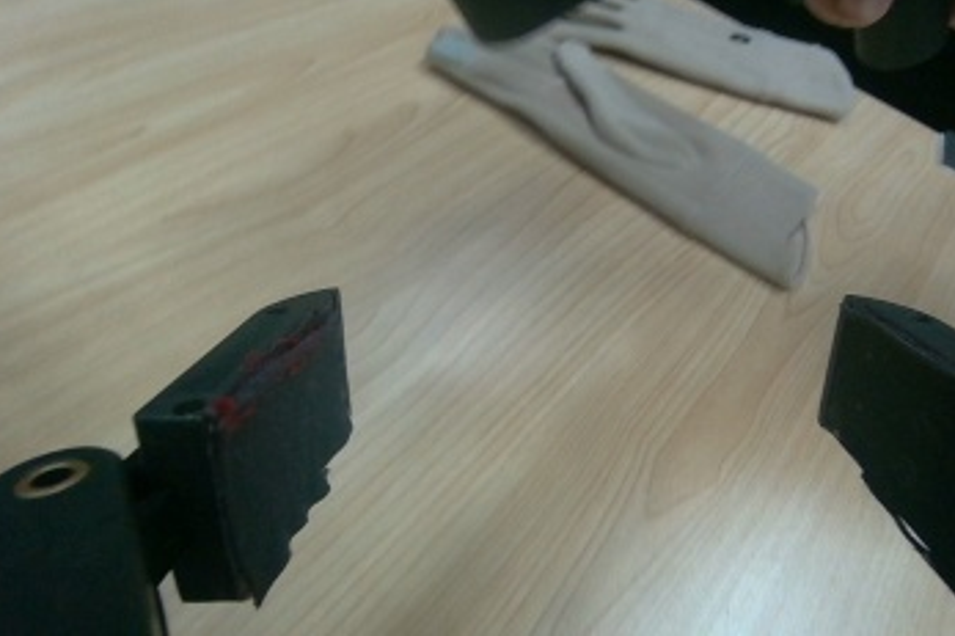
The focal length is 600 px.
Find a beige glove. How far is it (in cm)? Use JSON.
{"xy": [686, 169], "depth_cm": 32.5}
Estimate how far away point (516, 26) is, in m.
0.113
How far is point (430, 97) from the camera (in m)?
0.334
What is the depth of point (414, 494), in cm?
20.2
